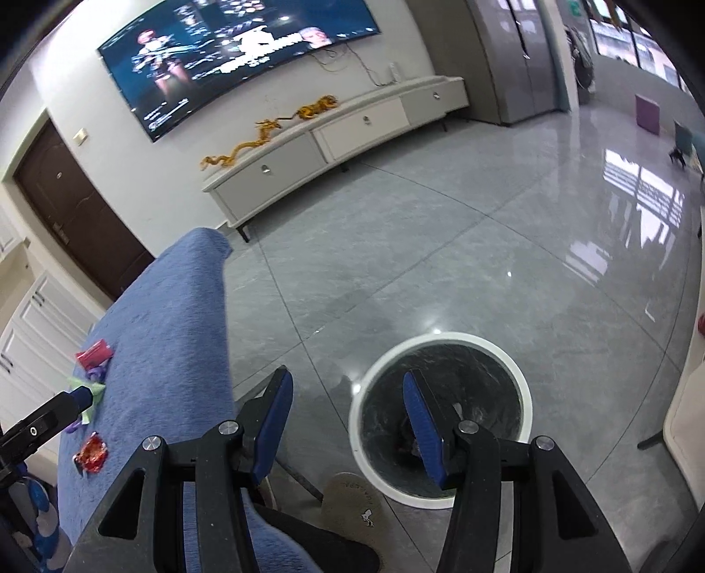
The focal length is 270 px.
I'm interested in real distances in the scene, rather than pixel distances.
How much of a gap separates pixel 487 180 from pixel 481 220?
13.15 inches

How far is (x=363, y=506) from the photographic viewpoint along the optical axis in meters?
0.441

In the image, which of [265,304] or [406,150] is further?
[406,150]

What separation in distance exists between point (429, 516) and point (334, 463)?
259mm

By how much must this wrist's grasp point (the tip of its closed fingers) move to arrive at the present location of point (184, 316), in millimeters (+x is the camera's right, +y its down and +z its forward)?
(-211, -24, 174)

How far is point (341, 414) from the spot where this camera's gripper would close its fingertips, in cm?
56.9

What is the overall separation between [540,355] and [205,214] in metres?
1.829

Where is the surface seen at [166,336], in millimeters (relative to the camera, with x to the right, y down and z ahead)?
(-234, 38, 293)

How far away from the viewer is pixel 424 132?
162.3 centimetres

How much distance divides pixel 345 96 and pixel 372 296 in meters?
1.427

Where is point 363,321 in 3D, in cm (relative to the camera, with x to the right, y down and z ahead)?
(4.6, 4.2, 80.6)

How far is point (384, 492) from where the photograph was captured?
0.276 meters

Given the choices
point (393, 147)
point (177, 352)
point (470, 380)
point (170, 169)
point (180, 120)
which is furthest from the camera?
point (393, 147)

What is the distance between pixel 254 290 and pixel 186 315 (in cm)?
84.3

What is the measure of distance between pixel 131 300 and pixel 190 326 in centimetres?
32.3

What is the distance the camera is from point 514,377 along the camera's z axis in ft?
1.006

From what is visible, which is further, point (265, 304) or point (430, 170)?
point (430, 170)

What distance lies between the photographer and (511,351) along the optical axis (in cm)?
57.5

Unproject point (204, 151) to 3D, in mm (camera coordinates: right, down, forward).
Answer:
(-850, -918, 1248)

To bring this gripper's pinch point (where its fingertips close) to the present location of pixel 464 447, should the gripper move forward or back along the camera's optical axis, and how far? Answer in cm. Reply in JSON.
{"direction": "back", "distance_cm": 6.0}

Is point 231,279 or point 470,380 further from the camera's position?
point 231,279

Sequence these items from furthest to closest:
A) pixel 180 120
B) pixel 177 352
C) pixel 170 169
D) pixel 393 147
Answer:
1. pixel 393 147
2. pixel 170 169
3. pixel 180 120
4. pixel 177 352

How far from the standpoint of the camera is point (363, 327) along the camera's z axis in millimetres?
790

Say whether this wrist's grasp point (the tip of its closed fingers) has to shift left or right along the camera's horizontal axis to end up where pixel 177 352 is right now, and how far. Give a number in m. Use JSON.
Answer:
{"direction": "left", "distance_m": 0.194}

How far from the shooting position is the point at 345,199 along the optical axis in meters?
1.329

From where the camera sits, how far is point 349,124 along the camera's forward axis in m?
1.275

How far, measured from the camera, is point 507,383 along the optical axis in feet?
1.078
